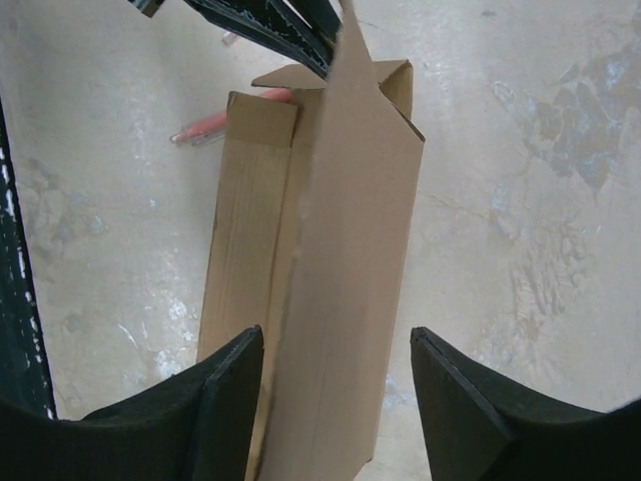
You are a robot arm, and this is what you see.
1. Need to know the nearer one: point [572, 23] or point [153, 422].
Point [153, 422], by the look of it.
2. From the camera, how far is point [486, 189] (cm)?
Approximately 32.7 cm.
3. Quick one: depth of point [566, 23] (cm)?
Estimated at 32.5 cm.
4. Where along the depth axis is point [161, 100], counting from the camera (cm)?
Depth: 33.0 cm.
